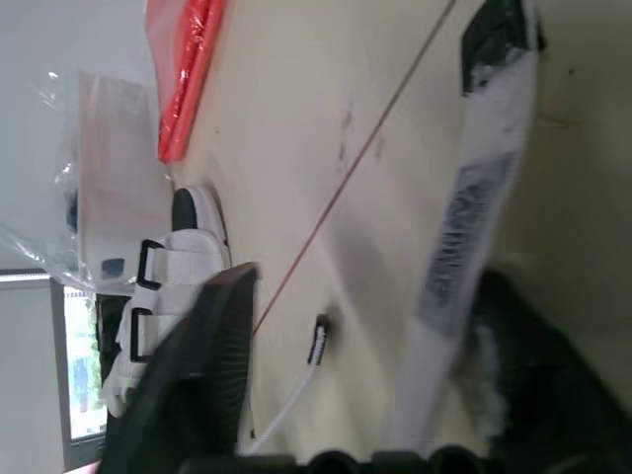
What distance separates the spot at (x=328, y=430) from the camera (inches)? It's roughly 5.8 inches from the lens.
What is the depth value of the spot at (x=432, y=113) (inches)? 4.0 inches from the camera.
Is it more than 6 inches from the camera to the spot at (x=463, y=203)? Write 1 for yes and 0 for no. 0
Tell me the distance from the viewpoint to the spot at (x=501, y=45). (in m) Roughly 0.075 meters from the viewpoint.
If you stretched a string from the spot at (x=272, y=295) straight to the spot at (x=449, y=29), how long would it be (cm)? 13.6 centimeters or so.
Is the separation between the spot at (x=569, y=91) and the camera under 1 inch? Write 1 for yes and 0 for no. 0
